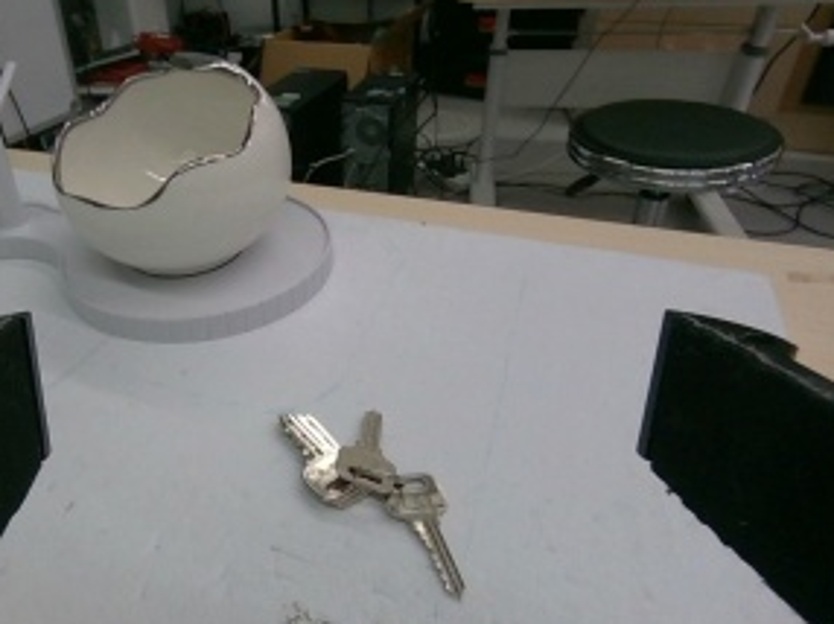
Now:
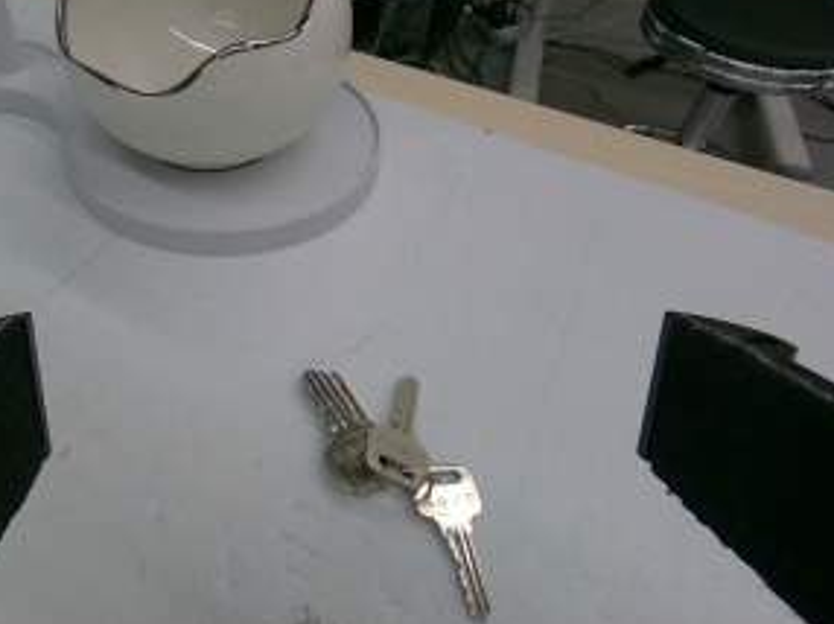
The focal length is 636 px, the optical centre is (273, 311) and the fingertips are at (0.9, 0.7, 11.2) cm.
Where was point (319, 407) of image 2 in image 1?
[294, 443]
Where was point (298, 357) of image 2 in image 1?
[274, 408]
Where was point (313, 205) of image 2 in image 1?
[276, 289]
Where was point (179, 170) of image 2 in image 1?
[161, 279]
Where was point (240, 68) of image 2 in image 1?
[200, 179]
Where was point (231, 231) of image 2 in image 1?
[207, 316]
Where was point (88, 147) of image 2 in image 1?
[84, 271]
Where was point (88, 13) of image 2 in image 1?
[79, 164]
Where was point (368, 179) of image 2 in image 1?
[322, 267]
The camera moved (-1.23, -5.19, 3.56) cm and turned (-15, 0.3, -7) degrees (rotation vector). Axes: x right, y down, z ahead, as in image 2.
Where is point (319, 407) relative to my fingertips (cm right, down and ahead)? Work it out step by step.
Same point in image 1: (294, 443)
Lens distortion: small
Without the rotation = (294, 443) rotated by (15, -0.3, 7) degrees = (284, 276)
Parallax in y = 276 − 407 = -131 px
Pixels from centre = 276 − 311 = -35 px
Depth = (focal length × move down − pixels from centre × move ahead) ÷ parallax = (636 × (-5.19) − (-35) × 3.56) ÷ (-131) = (-3300.84 − (-124.6)) ÷ (-131) = -3176.24 ÷ (-131) = 24.2 cm
Right of the camera = (x − centre x) × depth ÷ focal length = (319 − 273) × 24.2 ÷ 636 = 1.8 cm
Down from the camera = (y − centre y) × depth ÷ focal length = (407 − 311) × 24.2 ÷ 636 = 3.7 cm
From the fingertips = (right, down, depth) − fingertips = (1.8, 3.7, 24.2) − (0.9, 0.7, 11.2) = (0.9, 3.0, 13.0) cm
Between the fingers? no
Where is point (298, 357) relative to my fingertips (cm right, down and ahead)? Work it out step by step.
Same point in image 1: (274, 408)
Lens distortion: small
Without the rotation = (274, 408) rotated by (15, -0.3, 7) degrees = (269, 240)
Parallax in y = 240 − 357 = -117 px
Pixels from centre = 240 − 311 = -71 px
Depth = (focal length × move down − pixels from centre × move ahead) ÷ parallax = (636 × (-5.19) − (-71) × 3.56) ÷ (-117) = (-3300.84 − (-252.76)) ÷ (-117) = -3048.08 ÷ (-117) = 26.1 cm
Right of the camera = (x − centre x) × depth ÷ focal length = (298 − 273) × 26.1 ÷ 636 = 1.0 cm
Down from the camera = (y − centre y) × depth ÷ focal length = (357 − 311) × 26.1 ÷ 636 = 1.9 cm
From the fingertips = (right, down, depth) − fingertips = (1.0, 1.9, 26.1) − (0.9, 0.7, 11.2) = (0.1, 1.2, 14.9) cm
Between the fingers? no
